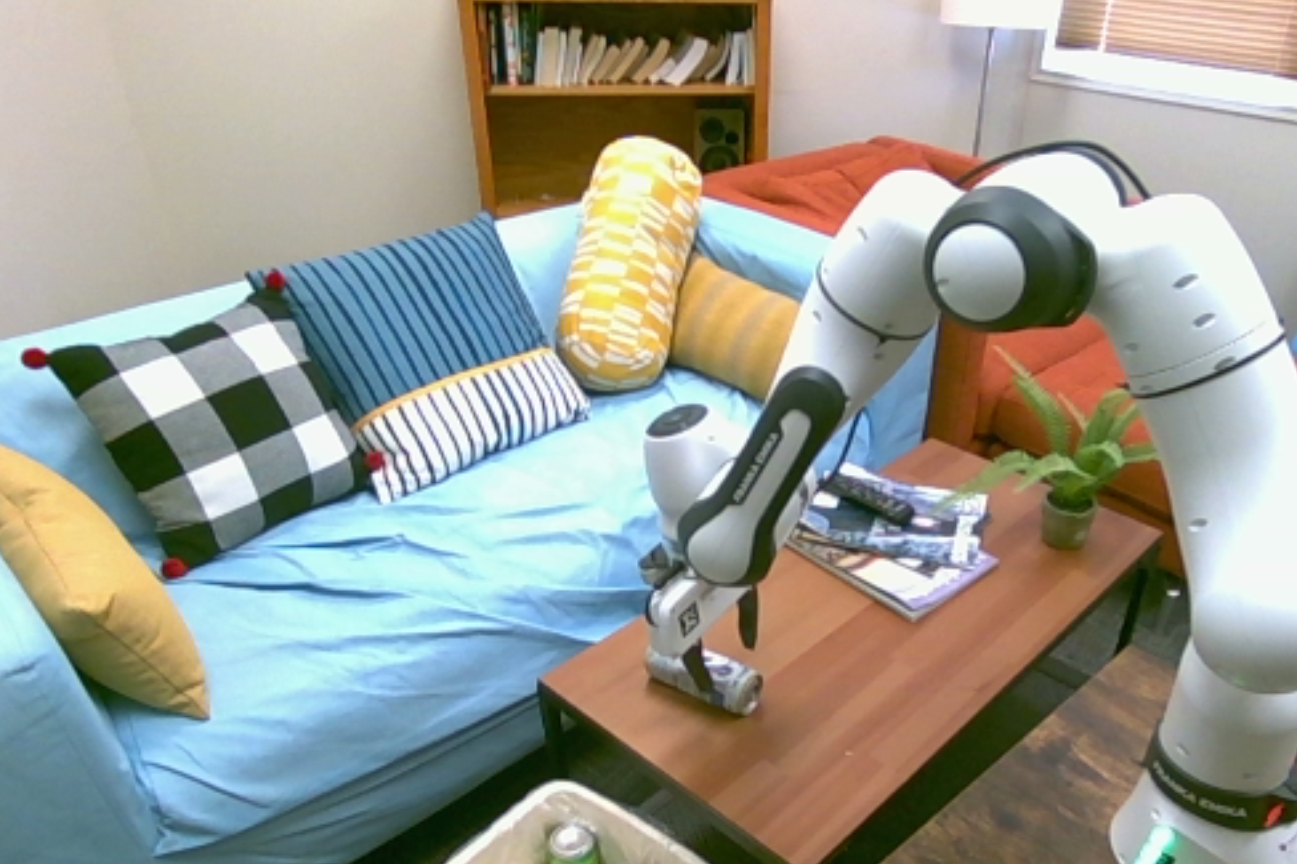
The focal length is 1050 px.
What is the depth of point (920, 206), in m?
0.808
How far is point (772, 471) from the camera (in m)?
0.938
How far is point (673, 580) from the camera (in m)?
1.141
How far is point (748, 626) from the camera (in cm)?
128.2
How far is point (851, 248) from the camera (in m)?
0.850
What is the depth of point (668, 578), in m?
1.132
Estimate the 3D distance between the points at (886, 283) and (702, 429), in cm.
28.2
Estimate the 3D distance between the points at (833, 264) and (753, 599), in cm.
49.4
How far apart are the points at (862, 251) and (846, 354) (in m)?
0.087
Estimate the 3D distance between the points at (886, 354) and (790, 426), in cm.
10.1
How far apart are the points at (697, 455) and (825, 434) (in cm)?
19.5
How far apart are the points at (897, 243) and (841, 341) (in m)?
0.097
